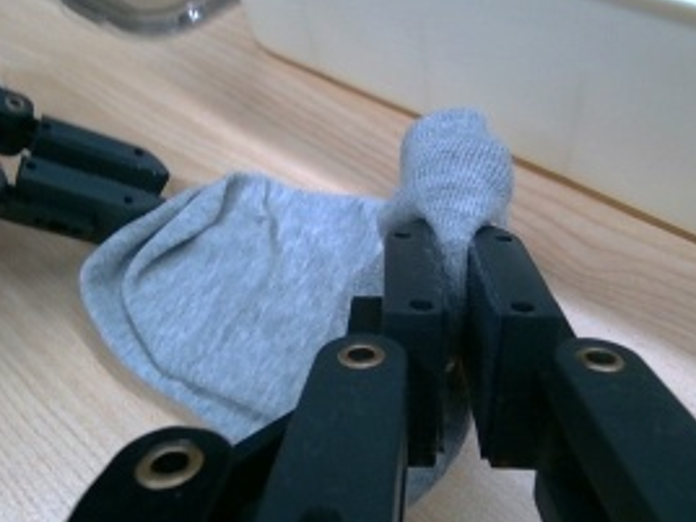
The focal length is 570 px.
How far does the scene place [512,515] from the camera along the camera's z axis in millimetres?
135

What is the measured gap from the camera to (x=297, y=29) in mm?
230

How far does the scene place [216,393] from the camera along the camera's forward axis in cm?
15.9

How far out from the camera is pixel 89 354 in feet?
0.591

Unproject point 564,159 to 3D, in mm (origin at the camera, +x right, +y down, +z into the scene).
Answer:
(73, -34, 183)

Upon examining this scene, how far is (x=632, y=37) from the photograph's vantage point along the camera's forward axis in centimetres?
13.6

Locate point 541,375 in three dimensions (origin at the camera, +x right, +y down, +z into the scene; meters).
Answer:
(0.024, 0.014, 0.067)

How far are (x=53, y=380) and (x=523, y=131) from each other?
0.167m

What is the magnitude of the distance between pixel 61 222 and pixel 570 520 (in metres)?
0.163

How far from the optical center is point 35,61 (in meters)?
0.283

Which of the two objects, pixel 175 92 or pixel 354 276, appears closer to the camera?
pixel 354 276

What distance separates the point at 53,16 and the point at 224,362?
0.798 feet

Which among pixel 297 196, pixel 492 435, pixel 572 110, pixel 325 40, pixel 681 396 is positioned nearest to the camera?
pixel 492 435

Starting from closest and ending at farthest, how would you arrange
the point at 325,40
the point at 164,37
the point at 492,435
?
the point at 492,435
the point at 325,40
the point at 164,37

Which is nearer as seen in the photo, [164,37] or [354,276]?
[354,276]

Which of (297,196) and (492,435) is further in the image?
(297,196)

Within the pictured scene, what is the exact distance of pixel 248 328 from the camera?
17.0 cm

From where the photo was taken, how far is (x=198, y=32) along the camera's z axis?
28.2cm

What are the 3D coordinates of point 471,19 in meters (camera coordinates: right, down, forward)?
(0.038, -0.074, 0.167)

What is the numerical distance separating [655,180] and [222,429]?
0.477 feet

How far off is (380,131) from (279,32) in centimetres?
6.5

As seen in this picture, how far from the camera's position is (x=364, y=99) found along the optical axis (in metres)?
0.235

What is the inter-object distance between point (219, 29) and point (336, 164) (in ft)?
0.384
